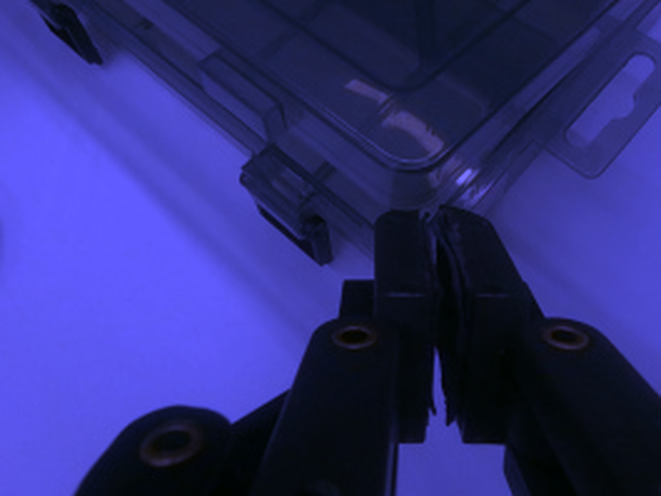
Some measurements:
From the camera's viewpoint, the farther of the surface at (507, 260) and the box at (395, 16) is the box at (395, 16).
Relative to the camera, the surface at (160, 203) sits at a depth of 7.1 in.
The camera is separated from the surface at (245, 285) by 6.4 in.
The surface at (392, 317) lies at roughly 3.0 in from the camera.
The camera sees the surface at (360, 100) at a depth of 6.9 in.
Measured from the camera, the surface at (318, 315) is 6.1 in away.
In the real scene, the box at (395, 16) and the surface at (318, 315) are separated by 4.1 in, point to point.
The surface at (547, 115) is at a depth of 4.8 in.
